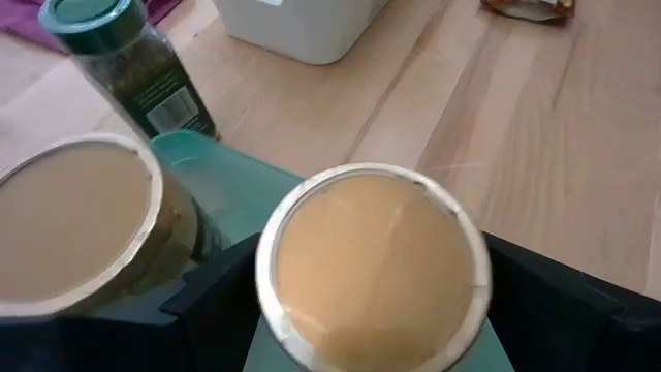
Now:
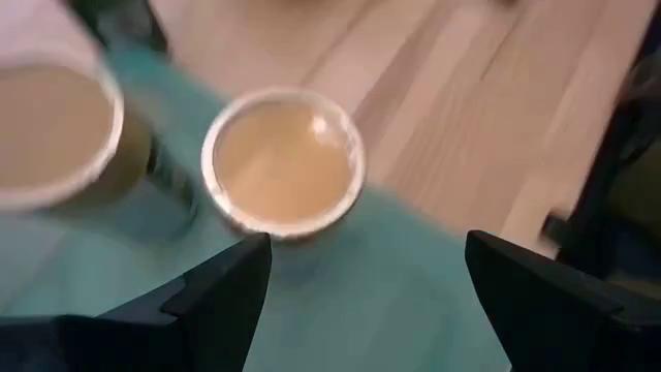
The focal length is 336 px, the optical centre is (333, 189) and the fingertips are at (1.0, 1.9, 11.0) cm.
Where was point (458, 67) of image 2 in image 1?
[523, 97]
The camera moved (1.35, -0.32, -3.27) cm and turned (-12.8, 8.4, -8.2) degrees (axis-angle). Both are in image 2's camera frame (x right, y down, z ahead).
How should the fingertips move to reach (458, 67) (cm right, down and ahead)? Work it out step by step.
Match in image 1: (523, 97)
Lens distortion: small
Corrected for the turn = (523, 97) rotated by (12.8, -8.4, 8.2) degrees = (491, 46)
Shift in x = 491 − 458 = 33 px
Pixels from centre = 491 − 333 = 158 px
Depth = (focal length × move right − pixels from centre × move ahead) ÷ shift = (336 × 1.35 − 158 × (-3.27)) ÷ 33 = (453.6 − (-516.66)) ÷ 33 = 970.26 ÷ 33 = 29.4 cm
Right of the camera = (x − centre x) × depth ÷ focal length = (458 − 333) × 29.4 ÷ 336 = 10.9 cm
Down from the camera = (y − centre y) × depth ÷ focal length = (67 − 189) × 29.4 ÷ 336 = -10.7 cm
From the fingertips = (right, down, depth) − fingertips = (10.9, -10.7, 29.4) − (1.0, 1.9, 11.0) = (9.9, -12.6, 18.4) cm
Between the fingers? no
